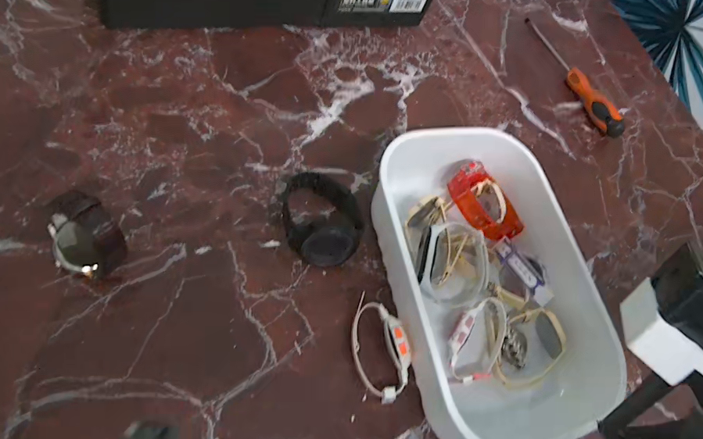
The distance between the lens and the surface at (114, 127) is 446 mm.
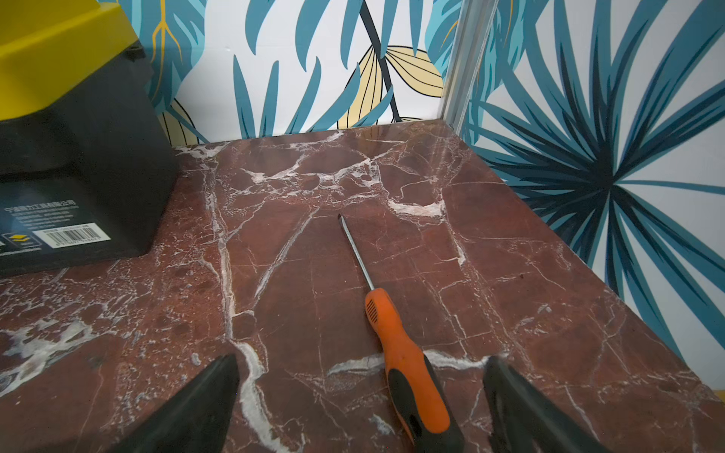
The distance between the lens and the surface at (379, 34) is 376 mm.
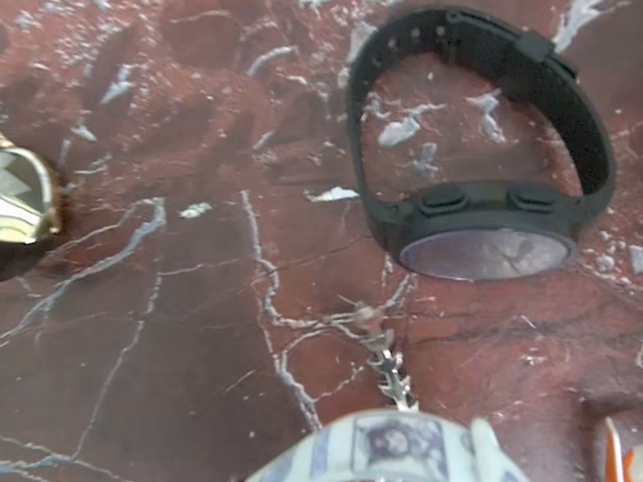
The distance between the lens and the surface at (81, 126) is 191 mm.
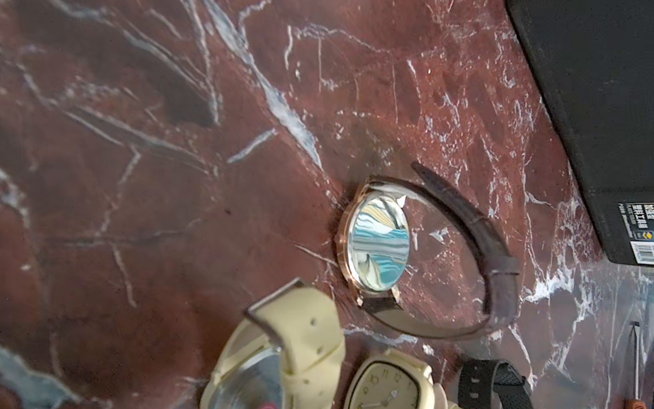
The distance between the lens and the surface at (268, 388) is 127 mm.
